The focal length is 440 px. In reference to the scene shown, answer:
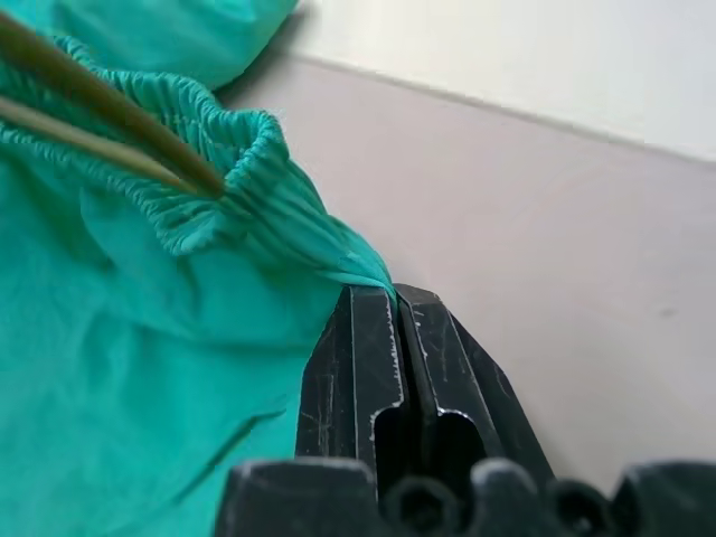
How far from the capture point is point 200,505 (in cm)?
13.8

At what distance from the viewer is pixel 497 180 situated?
19.5 centimetres

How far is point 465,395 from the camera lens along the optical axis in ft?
0.201

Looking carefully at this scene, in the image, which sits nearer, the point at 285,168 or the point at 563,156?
the point at 285,168

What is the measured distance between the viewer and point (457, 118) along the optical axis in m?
0.220

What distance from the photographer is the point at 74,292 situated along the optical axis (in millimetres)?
176

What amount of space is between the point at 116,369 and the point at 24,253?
68mm

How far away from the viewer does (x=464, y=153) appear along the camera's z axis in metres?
0.206

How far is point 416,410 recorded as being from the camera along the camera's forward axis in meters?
0.063

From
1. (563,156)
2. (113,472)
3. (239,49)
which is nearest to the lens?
(113,472)

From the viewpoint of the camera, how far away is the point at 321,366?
0.219 feet

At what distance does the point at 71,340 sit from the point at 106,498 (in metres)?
0.061

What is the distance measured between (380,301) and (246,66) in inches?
9.76

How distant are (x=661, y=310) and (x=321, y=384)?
140 mm

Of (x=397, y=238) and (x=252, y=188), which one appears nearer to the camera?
(x=252, y=188)

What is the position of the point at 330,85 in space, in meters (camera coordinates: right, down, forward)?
(-0.013, -0.104, 0.253)

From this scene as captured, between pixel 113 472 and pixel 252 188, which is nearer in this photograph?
pixel 252 188

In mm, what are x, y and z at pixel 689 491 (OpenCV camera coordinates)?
(37, 24, 48)

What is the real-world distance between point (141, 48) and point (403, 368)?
0.807 ft

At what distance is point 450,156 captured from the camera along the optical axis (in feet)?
0.678

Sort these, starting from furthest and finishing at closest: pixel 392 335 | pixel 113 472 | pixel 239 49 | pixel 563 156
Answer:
1. pixel 239 49
2. pixel 563 156
3. pixel 113 472
4. pixel 392 335

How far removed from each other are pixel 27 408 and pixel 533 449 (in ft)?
0.617

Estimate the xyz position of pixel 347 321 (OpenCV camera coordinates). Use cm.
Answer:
(-0.1, 0.9, 7.3)
